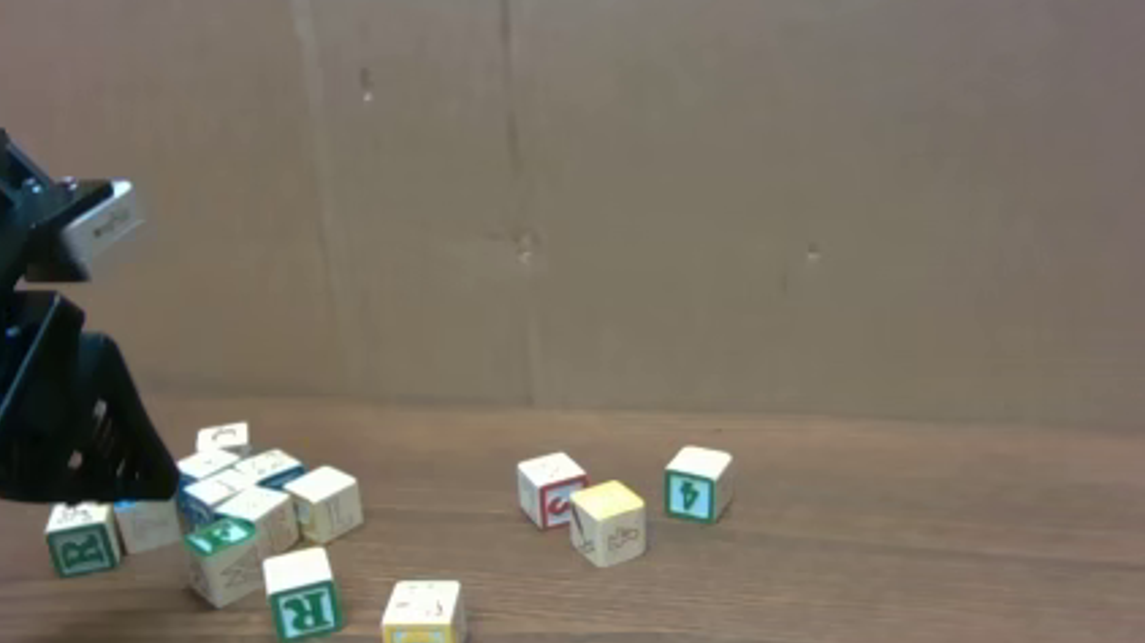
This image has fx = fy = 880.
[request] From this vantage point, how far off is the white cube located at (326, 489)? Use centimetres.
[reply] 48.4 centimetres
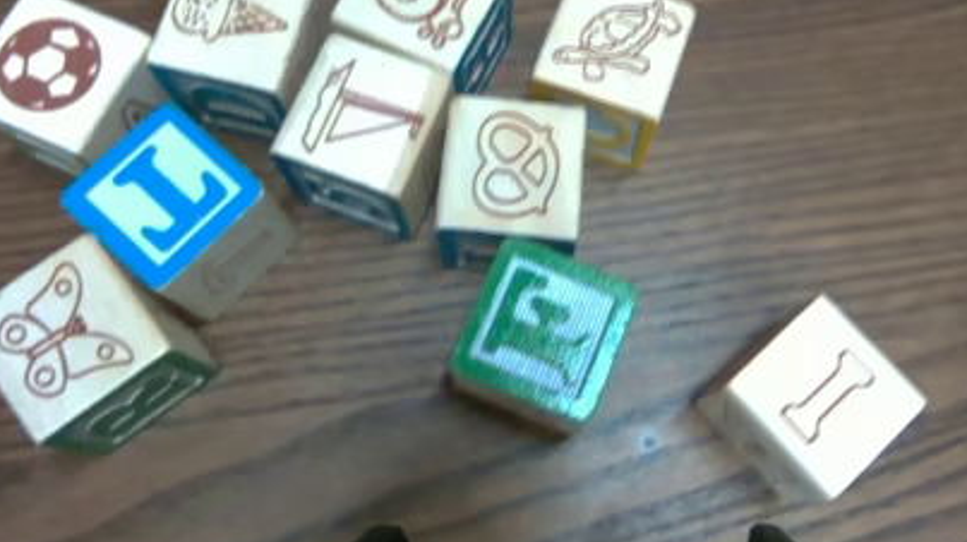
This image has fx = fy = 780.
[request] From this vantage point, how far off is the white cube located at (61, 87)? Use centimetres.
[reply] 16.1 centimetres
